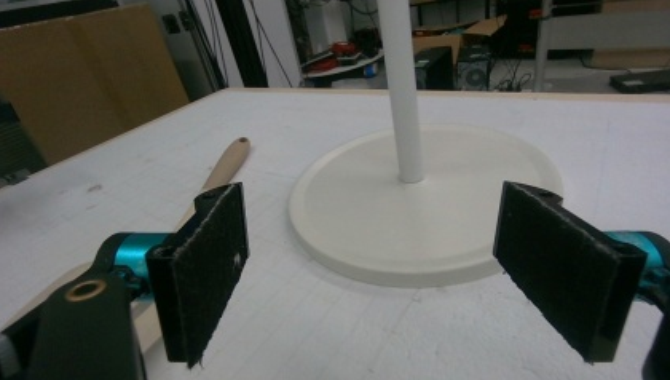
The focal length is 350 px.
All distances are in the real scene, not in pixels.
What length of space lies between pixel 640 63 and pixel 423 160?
2.269 meters

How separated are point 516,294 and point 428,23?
340.3 cm

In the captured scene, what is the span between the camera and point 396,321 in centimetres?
18.6

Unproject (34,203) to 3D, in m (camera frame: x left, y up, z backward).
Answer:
(0.379, -0.017, -0.433)

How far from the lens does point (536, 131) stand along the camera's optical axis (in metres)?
0.325

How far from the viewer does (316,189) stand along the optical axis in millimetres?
296

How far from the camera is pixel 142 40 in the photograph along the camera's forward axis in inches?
70.08

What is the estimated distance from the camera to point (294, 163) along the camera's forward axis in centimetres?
37.4

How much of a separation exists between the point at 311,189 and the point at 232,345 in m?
0.141

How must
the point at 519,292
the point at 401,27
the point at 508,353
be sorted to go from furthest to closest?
the point at 401,27 > the point at 519,292 > the point at 508,353

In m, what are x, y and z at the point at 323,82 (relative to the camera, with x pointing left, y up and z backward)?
(0.102, 0.916, -2.948)

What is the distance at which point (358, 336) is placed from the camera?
0.183m

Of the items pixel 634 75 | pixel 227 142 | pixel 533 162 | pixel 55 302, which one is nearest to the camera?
pixel 55 302

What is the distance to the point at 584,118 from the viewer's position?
0.328 metres

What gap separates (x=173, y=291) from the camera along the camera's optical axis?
2.49 inches

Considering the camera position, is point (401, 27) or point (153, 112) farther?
point (153, 112)

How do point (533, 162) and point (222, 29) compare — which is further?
point (222, 29)

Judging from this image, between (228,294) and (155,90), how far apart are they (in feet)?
6.880

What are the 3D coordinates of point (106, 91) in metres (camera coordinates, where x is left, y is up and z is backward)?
(1.143, 0.490, -1.716)

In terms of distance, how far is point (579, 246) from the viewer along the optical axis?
69mm

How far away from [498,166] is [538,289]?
0.675 feet

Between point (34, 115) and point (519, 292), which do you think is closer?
point (519, 292)

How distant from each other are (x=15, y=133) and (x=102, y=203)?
7.665 feet
